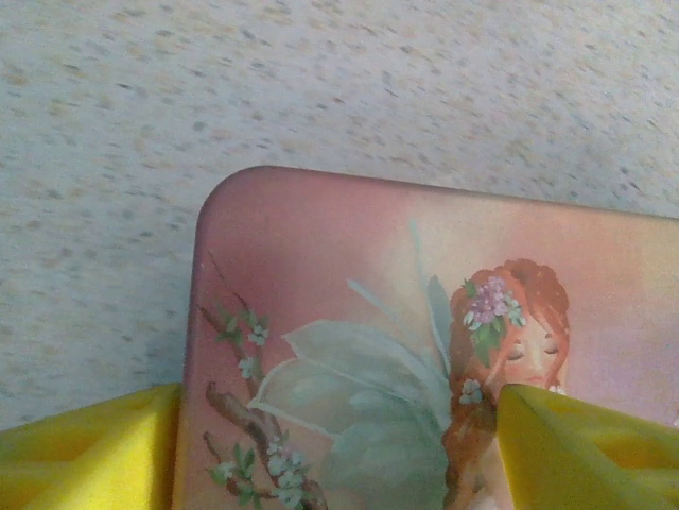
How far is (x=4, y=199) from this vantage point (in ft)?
0.47

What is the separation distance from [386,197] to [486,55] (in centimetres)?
15.9

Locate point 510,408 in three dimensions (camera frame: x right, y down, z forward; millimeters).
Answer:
(36, 32, 86)

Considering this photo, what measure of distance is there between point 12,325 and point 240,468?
117mm

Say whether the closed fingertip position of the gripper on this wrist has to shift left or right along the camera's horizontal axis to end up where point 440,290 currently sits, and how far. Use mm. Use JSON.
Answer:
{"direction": "right", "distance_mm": 20}

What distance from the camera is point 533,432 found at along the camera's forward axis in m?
0.08

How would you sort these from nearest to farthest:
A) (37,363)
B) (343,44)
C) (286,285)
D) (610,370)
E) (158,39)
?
(286,285) < (610,370) < (37,363) < (158,39) < (343,44)

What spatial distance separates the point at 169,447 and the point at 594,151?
0.23m

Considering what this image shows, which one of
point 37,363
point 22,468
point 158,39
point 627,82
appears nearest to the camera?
point 22,468

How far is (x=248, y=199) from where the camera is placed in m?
0.08

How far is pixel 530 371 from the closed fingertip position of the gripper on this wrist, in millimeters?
43

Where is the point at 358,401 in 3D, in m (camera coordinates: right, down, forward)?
(0.004, 0.029, 0.081)

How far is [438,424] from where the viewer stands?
8.6cm

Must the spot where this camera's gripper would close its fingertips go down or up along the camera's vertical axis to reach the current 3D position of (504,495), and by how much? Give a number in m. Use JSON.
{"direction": "down", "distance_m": 0.019}

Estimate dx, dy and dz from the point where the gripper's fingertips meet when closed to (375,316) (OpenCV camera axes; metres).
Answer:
(0.006, -0.022, -0.010)

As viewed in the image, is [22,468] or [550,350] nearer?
[22,468]

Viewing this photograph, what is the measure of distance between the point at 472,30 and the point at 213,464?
0.22 m

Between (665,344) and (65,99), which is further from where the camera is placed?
(65,99)

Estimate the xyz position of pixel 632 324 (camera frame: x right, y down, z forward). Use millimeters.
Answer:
(73, 17, 102)

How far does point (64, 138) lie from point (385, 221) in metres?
0.14

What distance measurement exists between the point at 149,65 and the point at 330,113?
0.07 m

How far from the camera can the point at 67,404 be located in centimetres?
14.3

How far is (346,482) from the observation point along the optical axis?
0.260 ft

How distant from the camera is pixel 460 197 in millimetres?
91

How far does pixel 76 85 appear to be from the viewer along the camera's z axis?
0.508 ft

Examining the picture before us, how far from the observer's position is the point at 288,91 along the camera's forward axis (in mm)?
176

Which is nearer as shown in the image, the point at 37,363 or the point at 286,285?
the point at 286,285
